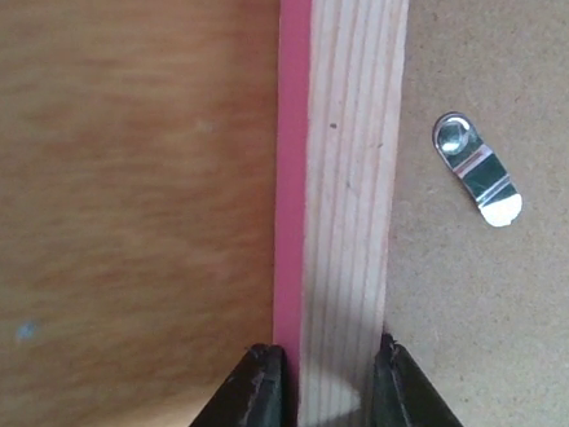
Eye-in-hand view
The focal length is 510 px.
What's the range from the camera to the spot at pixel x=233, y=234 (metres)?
0.096 metres
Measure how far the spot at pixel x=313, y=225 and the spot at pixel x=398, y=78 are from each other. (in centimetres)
2.8 centimetres
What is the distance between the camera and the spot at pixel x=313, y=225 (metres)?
0.082 metres
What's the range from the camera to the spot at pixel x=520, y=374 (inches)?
4.9 inches
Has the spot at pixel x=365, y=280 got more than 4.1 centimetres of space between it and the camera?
yep
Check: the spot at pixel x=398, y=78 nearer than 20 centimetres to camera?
yep
